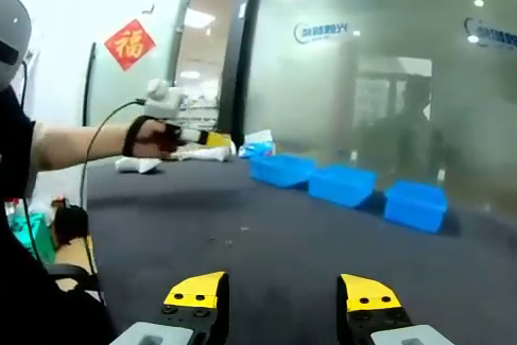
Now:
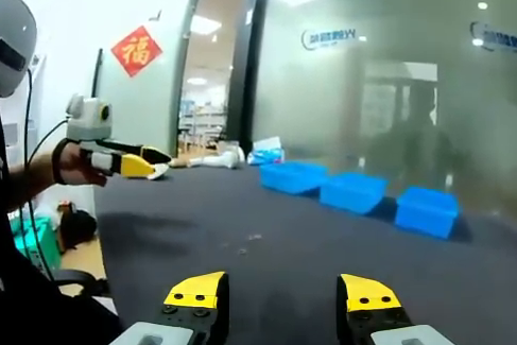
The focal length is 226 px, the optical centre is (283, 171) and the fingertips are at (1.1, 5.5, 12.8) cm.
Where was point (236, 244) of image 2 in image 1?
[223, 236]
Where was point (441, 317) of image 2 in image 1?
[435, 313]
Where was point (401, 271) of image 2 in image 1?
[392, 265]
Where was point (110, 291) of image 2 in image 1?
[102, 285]
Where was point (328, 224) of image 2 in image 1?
[318, 217]
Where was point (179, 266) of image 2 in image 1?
[169, 260]
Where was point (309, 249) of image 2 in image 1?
[298, 243]
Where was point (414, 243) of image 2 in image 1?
[403, 237]
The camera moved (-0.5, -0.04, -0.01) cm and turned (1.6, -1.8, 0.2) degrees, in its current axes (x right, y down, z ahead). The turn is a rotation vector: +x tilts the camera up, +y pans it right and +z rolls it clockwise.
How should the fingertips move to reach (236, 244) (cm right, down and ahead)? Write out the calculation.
Match in image 1: (223, 236)
Lens distortion: small
Without the rotation = (223, 236) rotated by (-1.6, 1.8, -0.2) degrees = (230, 243)
Parallax in x = 230 - 236 = -6 px, too small to triangulate
Depth ≈ 27.9 cm
Right of the camera ≈ -6.2 cm
Down from the camera ≈ 9.6 cm
Offset = (right, down, depth) - fingertips = (-6.2, 9.6, 27.9) - (1.1, 5.5, 12.8) = (-7.3, 4.1, 15.1) cm
Would closing now pinch that exact spot? no
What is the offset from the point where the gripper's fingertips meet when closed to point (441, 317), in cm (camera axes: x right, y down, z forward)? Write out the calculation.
Match in image 1: (435, 313)
Lens distortion: too large to triangulate
Depth ≈ 14.0 cm
Right of the camera ≈ 14.9 cm
Down from the camera ≈ 13.9 cm
Offset = (right, down, depth) - fingertips = (14.9, 13.9, 14.0) - (1.1, 5.5, 12.8) = (13.8, 8.4, 1.2) cm
Would closing now pinch that exact spot? no
